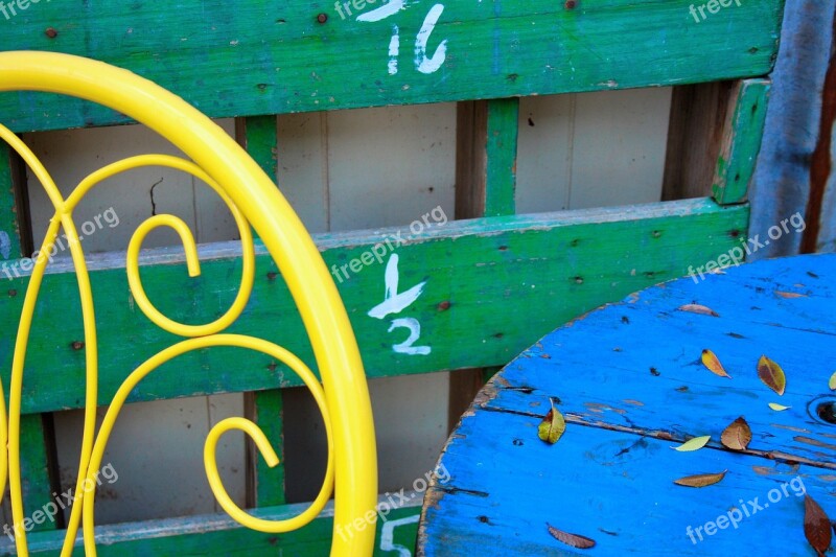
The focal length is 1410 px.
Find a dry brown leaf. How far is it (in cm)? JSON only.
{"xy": [816, 526], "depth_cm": 104.8}
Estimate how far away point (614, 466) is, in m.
1.101
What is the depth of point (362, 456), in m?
0.875
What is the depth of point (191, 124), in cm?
88.8
